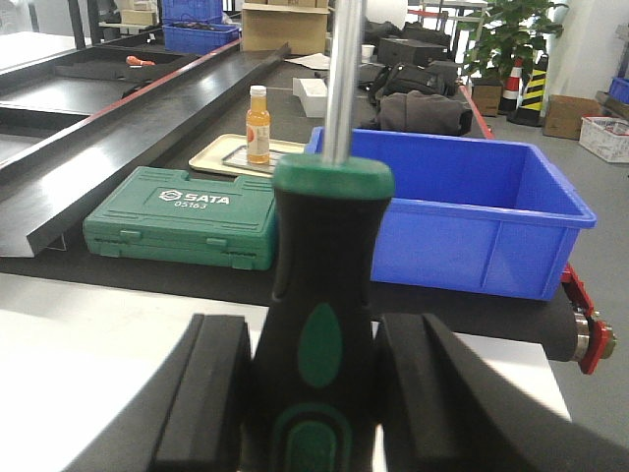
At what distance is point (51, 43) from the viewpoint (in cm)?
292.9

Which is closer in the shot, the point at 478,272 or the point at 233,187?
the point at 478,272

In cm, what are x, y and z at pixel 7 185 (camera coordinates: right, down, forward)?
(-68.1, -7.9, 108.7)

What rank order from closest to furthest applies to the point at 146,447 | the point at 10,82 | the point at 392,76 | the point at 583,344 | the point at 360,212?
the point at 146,447, the point at 360,212, the point at 583,344, the point at 392,76, the point at 10,82

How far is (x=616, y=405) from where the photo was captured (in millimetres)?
1589

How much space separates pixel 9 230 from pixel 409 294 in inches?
29.01

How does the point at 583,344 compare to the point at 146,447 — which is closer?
the point at 146,447

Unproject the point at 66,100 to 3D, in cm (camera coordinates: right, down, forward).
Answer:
(-105.0, -51.0, 207.3)

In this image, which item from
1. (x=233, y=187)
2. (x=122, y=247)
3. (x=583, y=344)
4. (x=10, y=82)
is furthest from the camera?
(x=10, y=82)

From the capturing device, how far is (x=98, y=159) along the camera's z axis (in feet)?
3.984

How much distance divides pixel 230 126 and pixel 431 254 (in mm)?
954

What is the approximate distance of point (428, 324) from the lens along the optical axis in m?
0.107

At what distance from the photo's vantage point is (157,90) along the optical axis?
1.774 meters

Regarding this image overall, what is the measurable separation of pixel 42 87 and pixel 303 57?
4.113ft

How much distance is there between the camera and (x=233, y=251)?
85.3 cm

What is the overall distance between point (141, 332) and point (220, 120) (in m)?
0.971

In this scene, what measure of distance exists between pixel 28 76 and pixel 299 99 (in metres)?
1.393

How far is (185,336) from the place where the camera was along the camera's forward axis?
0.102m

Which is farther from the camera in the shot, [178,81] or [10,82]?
[10,82]

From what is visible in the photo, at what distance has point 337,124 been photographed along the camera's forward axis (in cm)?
9.9

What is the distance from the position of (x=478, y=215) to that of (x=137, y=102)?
4.220 ft

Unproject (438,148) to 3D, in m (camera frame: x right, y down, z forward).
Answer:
(0.267, -0.155, 1.048)

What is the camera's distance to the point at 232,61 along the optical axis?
2.334 metres
